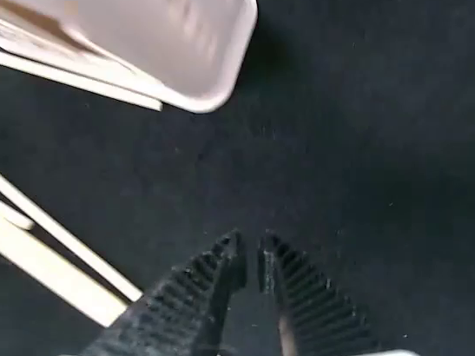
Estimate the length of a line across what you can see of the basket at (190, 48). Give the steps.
Real size ≈ 13.5 cm
Opposite edges: (3, 50), (246, 50)
Apparent size = 246 − 3 = 243 px
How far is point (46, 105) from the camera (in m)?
0.215
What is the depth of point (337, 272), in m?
0.208
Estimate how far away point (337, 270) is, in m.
0.208
